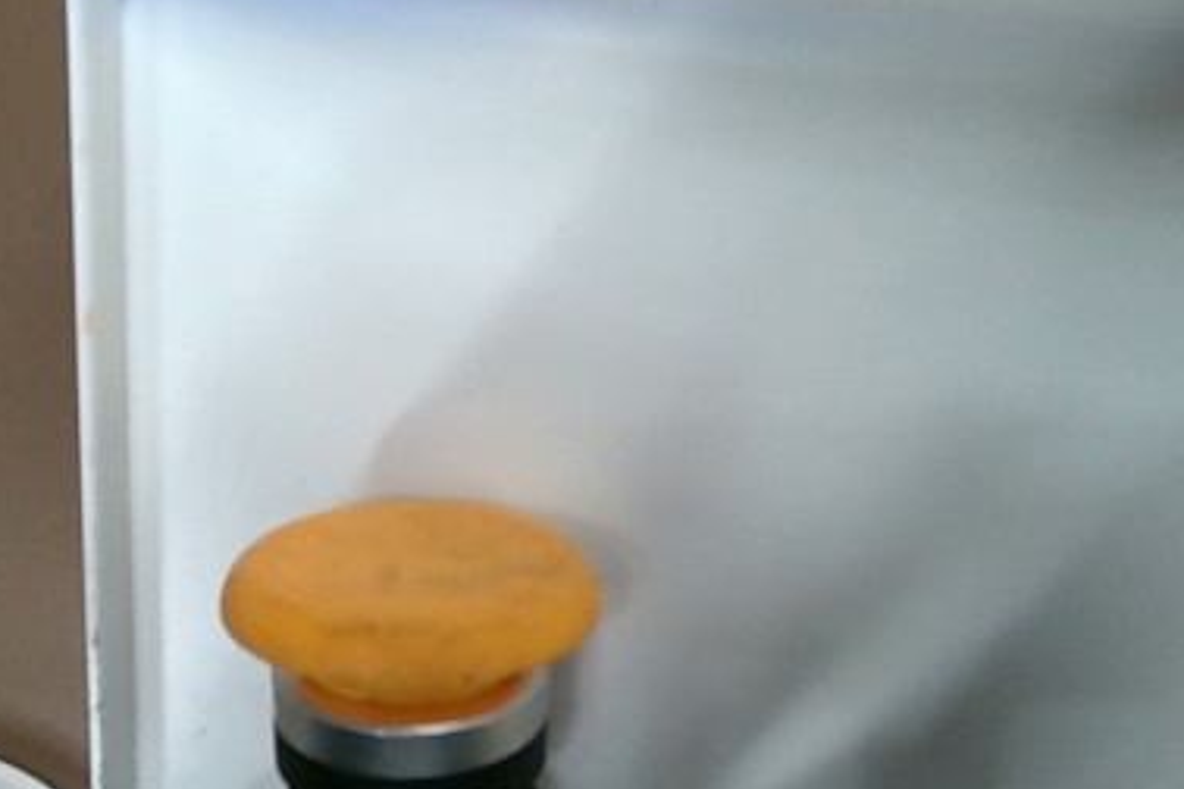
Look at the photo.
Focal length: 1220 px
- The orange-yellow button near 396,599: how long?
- Roughly 4.2 cm
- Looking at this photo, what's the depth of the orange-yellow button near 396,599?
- Roughly 13.2 cm
